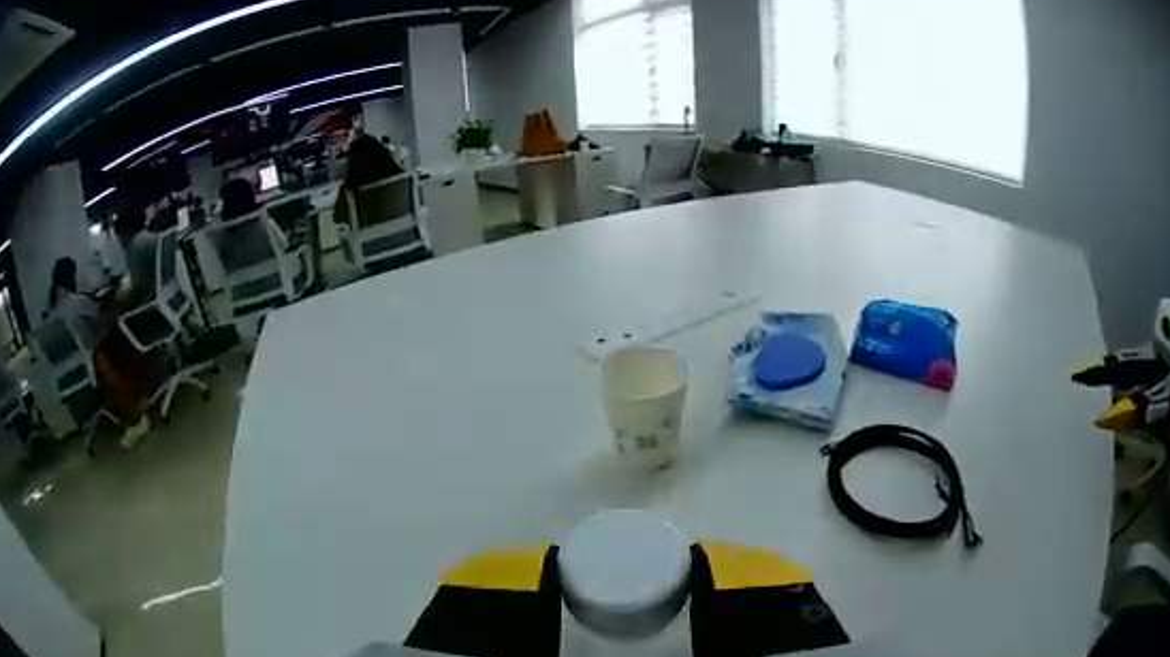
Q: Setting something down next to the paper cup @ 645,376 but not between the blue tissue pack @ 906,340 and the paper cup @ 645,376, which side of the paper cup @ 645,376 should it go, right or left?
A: left
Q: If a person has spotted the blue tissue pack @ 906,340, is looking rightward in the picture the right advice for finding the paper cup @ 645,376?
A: no
